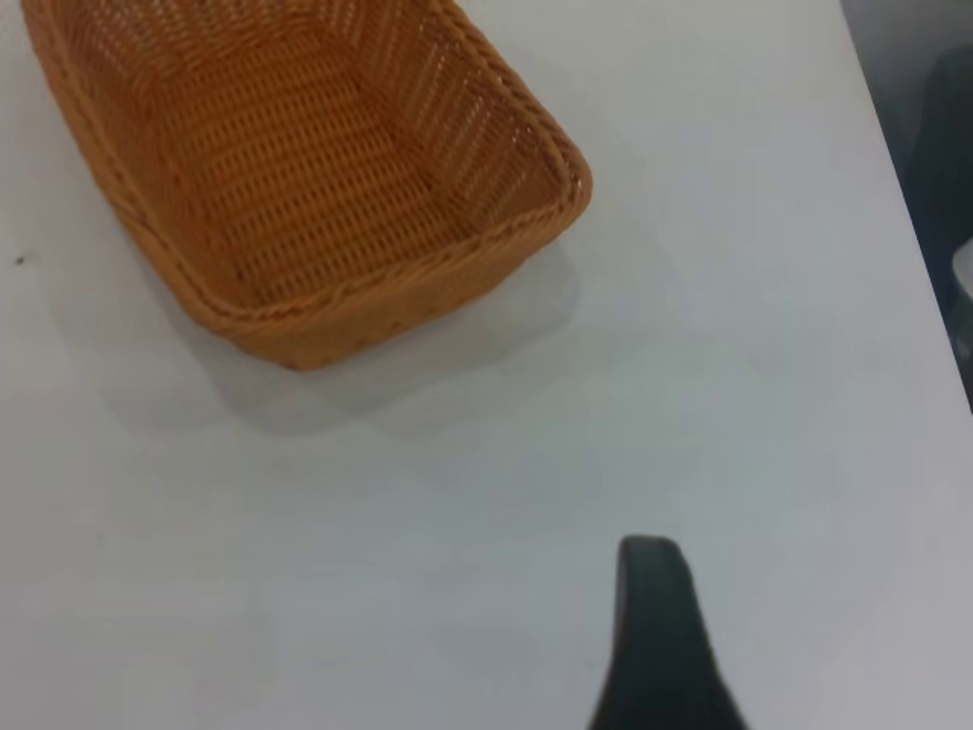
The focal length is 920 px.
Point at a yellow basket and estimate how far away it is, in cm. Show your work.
Location: (502, 234)
Opposite edges: (98, 184), (590, 184)
Apparent span = 590 − 98 = 492 px
Real span ≈ 22.1 cm
Distance from the camera = focal length × real span / apparent span = 920 × 22.1 / 492 = 41.3 cm
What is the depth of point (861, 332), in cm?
51.5
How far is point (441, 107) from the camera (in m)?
0.514
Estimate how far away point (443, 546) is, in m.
0.433
